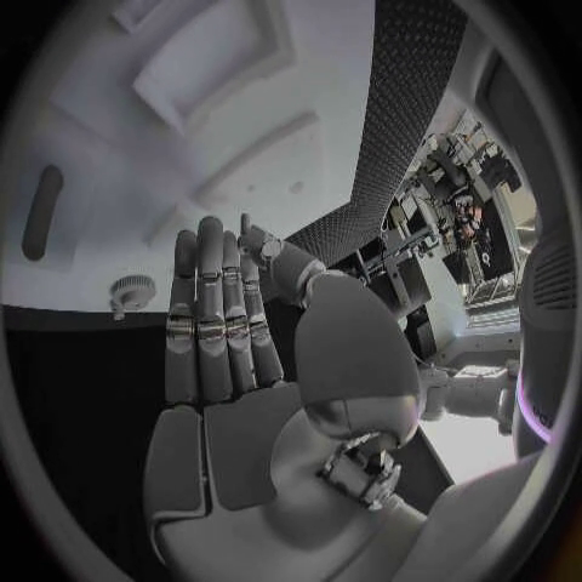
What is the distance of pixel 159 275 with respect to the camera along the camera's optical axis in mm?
172

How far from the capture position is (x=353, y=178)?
7.38 inches

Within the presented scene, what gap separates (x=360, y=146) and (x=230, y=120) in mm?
142

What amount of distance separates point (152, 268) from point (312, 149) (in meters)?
0.202

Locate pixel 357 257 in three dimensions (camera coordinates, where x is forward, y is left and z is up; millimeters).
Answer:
(1086, -503, 181)

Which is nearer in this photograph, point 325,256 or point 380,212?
point 380,212

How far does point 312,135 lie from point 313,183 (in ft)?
0.190

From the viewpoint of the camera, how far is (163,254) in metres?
0.147

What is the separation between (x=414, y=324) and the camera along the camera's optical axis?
2667mm

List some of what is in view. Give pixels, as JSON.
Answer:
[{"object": "board", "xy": [97, 146]}]

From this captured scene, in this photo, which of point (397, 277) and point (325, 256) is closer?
point (325, 256)

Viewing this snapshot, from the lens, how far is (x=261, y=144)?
10.2cm

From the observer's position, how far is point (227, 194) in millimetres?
130

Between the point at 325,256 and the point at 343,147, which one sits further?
the point at 325,256

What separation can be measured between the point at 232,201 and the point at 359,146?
0.141m

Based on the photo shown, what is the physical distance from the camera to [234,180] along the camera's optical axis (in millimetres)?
120

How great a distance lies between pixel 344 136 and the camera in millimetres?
121

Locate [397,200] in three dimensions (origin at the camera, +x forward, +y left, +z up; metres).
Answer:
(1.020, -0.860, 0.553)
